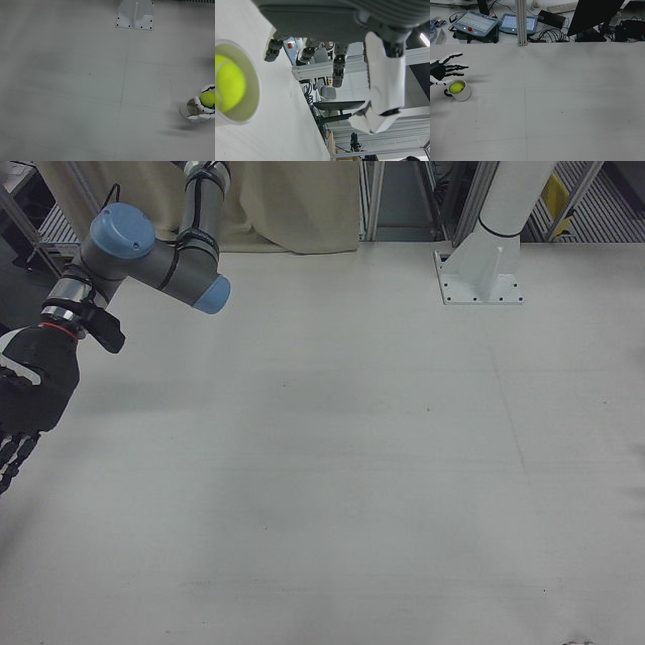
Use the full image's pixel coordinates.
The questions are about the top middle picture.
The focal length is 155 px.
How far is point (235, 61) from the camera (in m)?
0.19
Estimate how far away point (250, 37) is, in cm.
38.4
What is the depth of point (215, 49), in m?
0.16
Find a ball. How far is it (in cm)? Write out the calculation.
Position in the image: (226, 87)
Edge pixels: (230, 60), (230, 109)
Size in pixels = 109 − 60 = 49 px
True size ≈ 5.9 cm
Depth = focal length × true size ÷ size in pixels = 155 × 5.9 ÷ 49 = 18.7 cm
